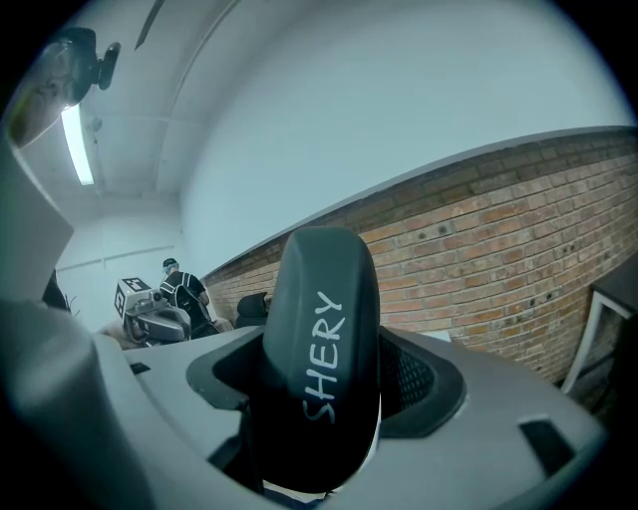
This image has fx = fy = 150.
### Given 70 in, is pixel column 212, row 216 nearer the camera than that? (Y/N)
Y.

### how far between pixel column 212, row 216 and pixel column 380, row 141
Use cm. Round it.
~149 cm.

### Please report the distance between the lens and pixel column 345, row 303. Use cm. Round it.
~8 cm.

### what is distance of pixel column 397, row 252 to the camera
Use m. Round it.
~0.62 m.

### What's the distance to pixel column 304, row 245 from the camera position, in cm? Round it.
~10 cm.

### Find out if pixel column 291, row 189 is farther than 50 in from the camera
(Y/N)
N.

